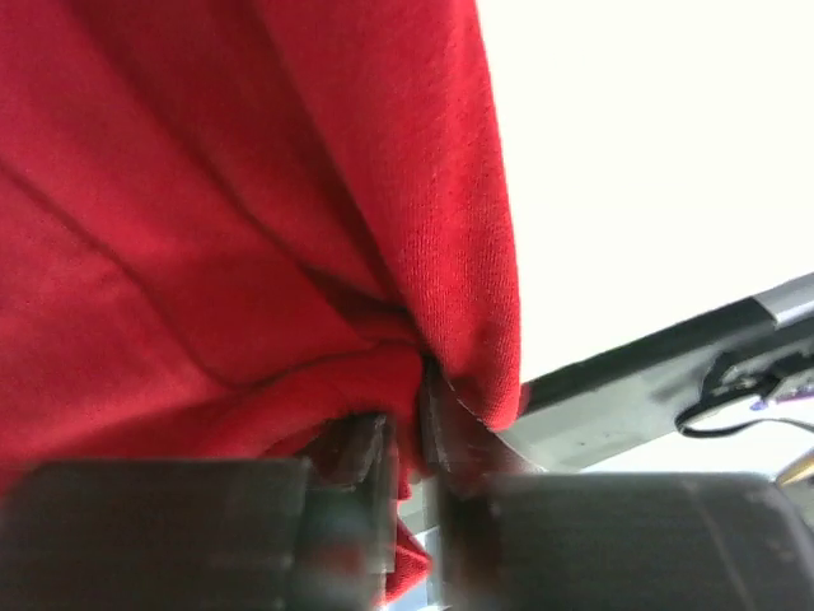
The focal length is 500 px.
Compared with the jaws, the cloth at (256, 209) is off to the left.
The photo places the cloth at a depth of 10.3 cm.
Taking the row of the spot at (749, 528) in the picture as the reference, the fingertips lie above it.
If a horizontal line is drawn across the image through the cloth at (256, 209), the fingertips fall below it.
